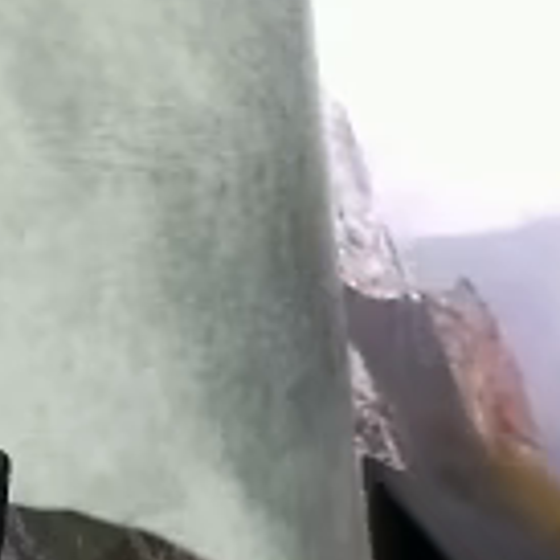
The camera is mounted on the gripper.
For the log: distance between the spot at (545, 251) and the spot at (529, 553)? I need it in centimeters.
11.3 cm
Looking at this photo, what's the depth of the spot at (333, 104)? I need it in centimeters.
26.7 cm
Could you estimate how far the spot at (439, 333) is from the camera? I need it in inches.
10.6 in
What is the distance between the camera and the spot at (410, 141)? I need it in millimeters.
258 mm
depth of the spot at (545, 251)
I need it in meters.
0.246 m
